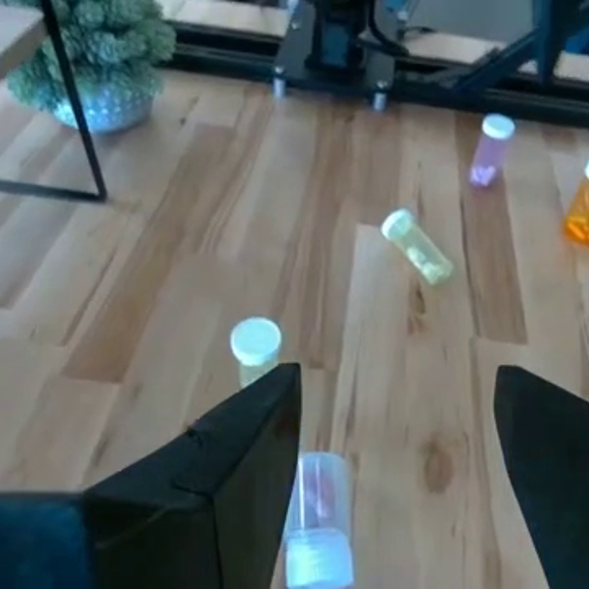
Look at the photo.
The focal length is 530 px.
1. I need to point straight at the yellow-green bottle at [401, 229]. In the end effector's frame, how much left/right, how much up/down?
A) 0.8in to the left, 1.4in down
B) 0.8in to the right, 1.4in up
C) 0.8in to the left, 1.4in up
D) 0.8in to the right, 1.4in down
D
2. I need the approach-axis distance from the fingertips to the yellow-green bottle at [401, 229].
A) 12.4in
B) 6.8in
A
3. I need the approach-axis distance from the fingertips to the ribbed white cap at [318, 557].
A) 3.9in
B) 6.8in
A
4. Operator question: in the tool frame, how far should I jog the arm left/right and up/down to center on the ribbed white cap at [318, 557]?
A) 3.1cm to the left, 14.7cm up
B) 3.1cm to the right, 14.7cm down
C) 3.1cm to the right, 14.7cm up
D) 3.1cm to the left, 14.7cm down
D
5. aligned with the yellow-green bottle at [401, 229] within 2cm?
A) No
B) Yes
A
